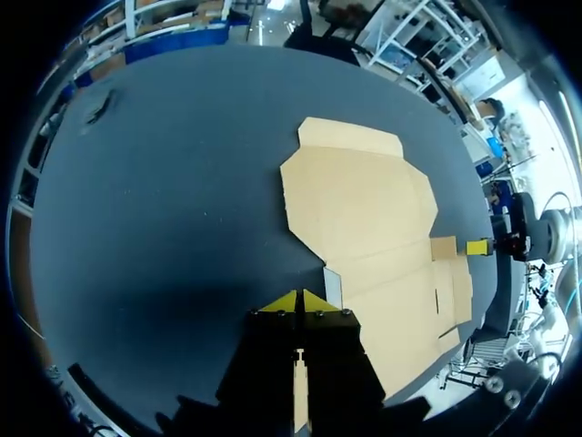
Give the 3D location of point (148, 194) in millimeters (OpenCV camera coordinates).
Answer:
(-155, -32, 150)

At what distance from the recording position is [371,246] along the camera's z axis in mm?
214

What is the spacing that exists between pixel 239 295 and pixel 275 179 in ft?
0.397

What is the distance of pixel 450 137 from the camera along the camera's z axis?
0.420 meters

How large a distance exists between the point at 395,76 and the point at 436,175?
3043 mm

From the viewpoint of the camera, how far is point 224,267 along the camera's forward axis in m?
0.161

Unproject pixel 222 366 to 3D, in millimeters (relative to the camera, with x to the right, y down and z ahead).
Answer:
(-74, 135, 136)

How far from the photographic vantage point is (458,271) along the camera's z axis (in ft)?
0.792

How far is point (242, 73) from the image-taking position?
0.728 ft

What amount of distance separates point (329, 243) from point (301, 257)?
3.4cm

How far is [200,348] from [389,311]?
21.7cm

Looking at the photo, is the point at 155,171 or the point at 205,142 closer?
the point at 155,171

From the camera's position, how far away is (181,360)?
4.87 inches

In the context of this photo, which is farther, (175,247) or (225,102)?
(225,102)

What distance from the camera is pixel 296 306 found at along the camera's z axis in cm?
9.6

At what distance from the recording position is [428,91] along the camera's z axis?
2185 millimetres

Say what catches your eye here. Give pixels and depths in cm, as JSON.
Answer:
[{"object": "cardboard", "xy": [364, 209], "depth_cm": 22.3}]

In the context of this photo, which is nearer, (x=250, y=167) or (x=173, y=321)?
(x=173, y=321)
